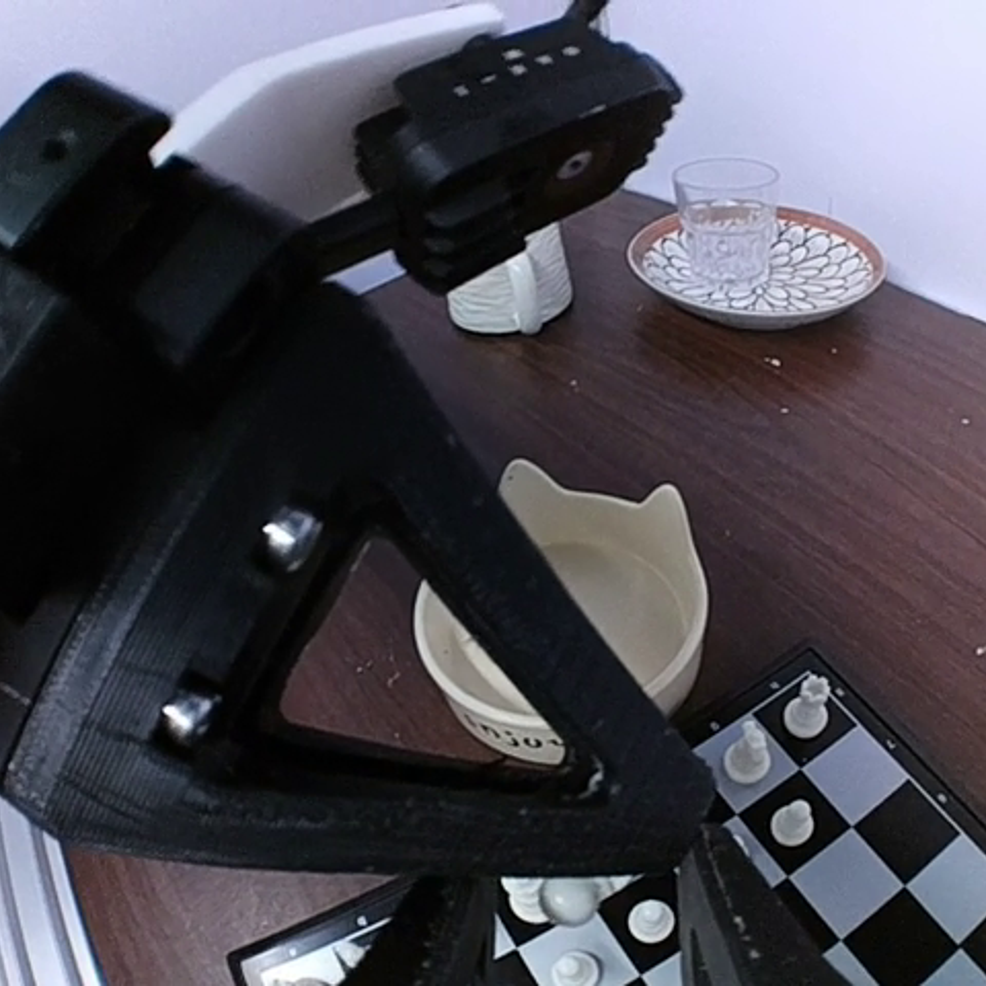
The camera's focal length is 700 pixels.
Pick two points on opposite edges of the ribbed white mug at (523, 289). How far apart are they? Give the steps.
Real span ≈ 9.5 cm
Opposite edges: (467, 330), (566, 260)
Span in the image = √((566 − 467)² + (330 − 260)²) = 121 px
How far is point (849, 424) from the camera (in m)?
0.416
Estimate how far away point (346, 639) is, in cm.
33.6
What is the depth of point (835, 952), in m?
0.192
